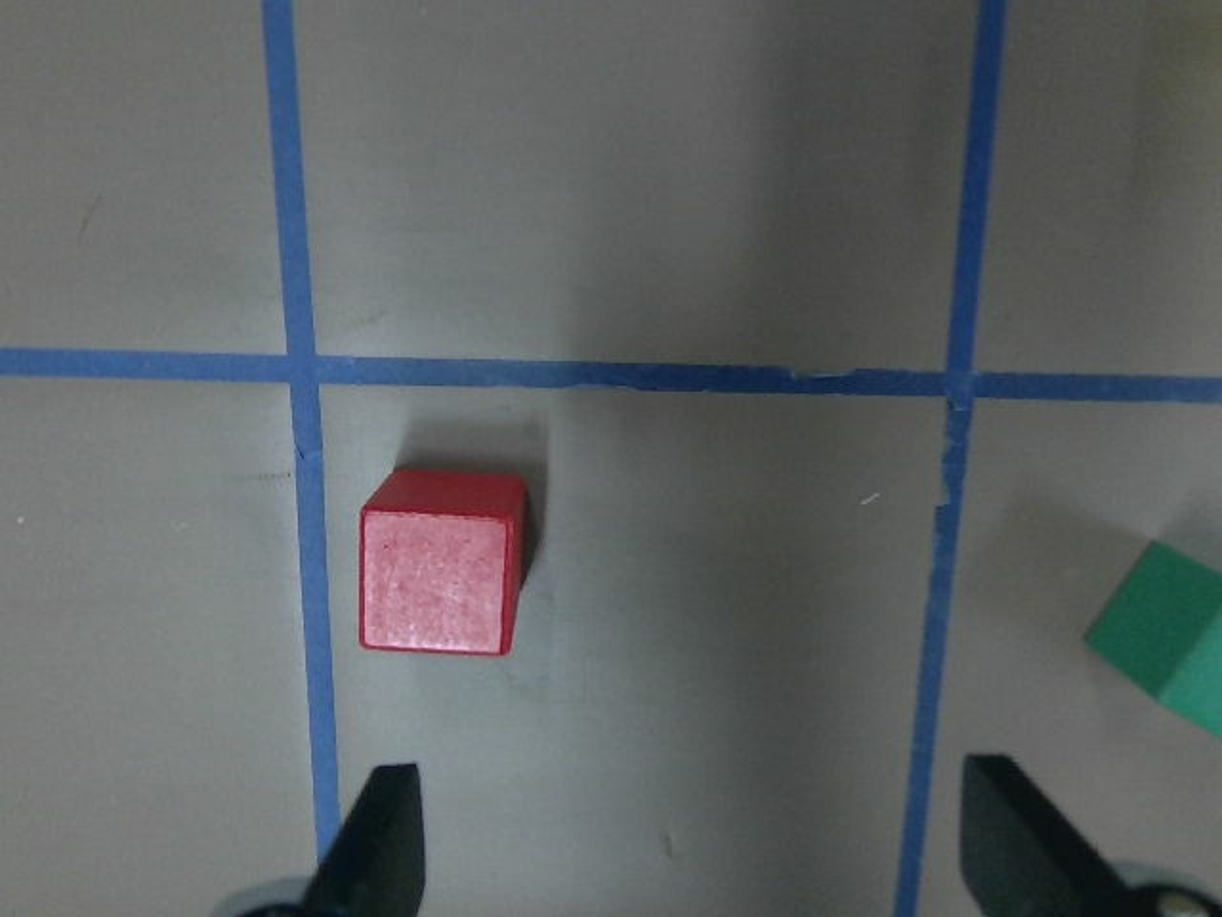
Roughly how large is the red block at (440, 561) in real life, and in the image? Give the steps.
Physical size ≈ 6.3 cm
Edge pixels: (436, 650), (445, 472)
Size in pixels = √((445 − 436)² + (650 − 472)²) = 178 px
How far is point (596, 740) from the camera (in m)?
0.35
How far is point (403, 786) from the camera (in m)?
0.14
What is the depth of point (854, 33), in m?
0.30
